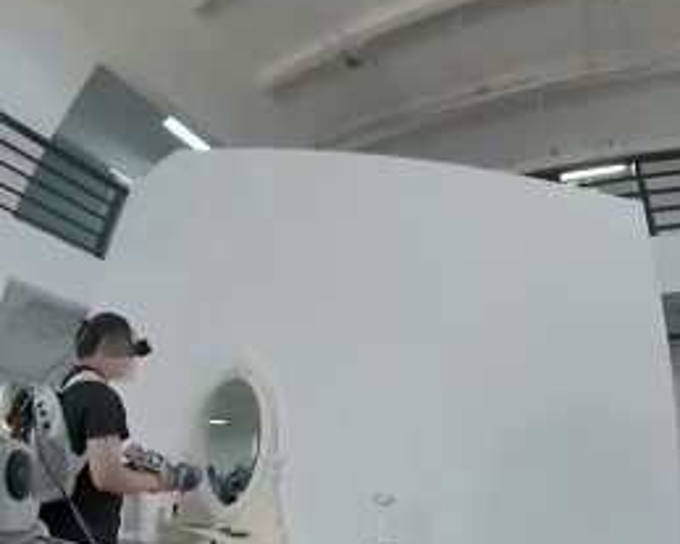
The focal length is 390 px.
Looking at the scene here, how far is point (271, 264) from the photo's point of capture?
196.5 centimetres

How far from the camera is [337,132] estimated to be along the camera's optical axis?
621.4cm

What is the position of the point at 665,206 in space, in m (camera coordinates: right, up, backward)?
(2.647, 0.718, -2.688)

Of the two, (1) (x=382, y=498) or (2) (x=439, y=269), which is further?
(2) (x=439, y=269)

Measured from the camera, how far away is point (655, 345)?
34.32 inches

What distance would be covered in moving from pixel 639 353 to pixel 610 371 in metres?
0.102

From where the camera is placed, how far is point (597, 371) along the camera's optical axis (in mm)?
932

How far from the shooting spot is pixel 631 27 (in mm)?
3816

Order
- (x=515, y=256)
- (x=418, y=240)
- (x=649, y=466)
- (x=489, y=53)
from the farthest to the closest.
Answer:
(x=489, y=53)
(x=418, y=240)
(x=515, y=256)
(x=649, y=466)

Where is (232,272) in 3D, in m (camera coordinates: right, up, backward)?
(-0.557, 0.009, -2.135)

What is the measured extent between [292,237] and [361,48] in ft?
13.107

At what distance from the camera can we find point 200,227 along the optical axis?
2.560 m

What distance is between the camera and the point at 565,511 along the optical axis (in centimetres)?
80.7

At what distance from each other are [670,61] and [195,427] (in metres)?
6.267

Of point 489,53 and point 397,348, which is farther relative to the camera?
point 489,53

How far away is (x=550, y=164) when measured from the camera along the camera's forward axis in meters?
5.876

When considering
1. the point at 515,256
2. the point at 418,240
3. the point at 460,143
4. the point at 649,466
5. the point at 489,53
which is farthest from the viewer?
the point at 460,143

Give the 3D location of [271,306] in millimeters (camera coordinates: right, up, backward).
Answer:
(-309, -148, -1840)

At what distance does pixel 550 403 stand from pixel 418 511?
0.535 meters

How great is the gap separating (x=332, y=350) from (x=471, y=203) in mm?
766

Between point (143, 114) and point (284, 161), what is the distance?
497.0cm

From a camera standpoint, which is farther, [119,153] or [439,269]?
[119,153]

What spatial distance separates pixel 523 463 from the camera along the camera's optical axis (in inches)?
36.84
